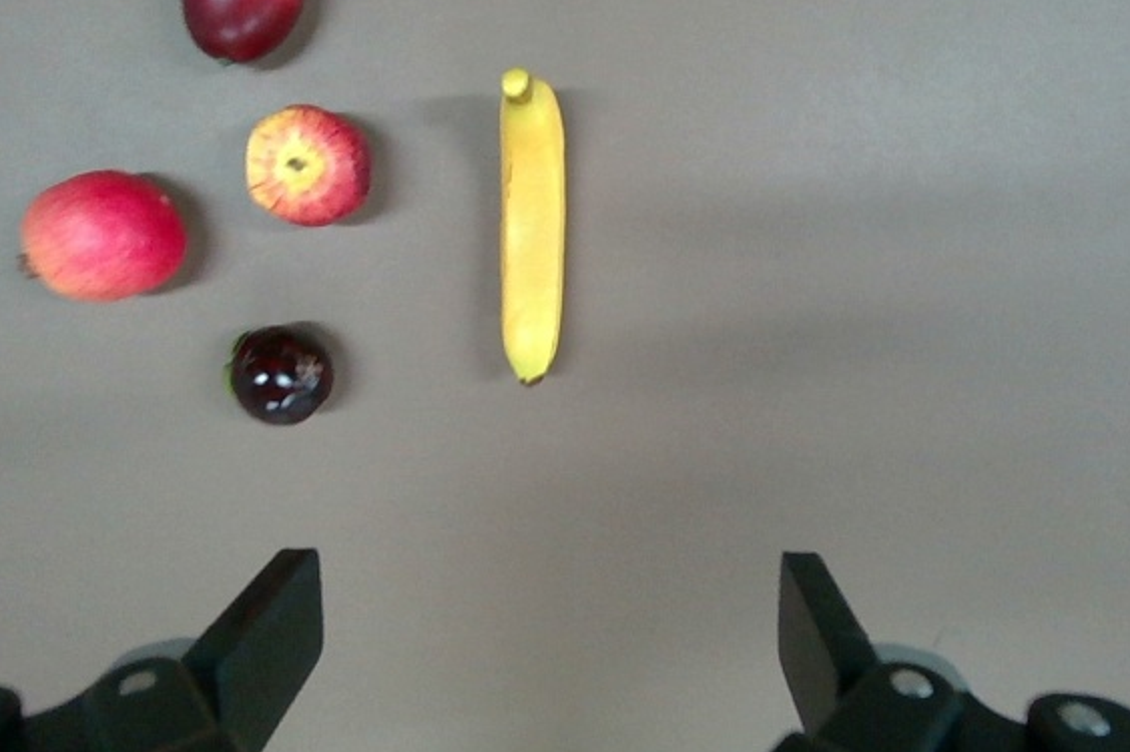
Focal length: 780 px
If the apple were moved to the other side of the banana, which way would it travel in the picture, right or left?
Right.
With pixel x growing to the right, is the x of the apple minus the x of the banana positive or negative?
Negative.
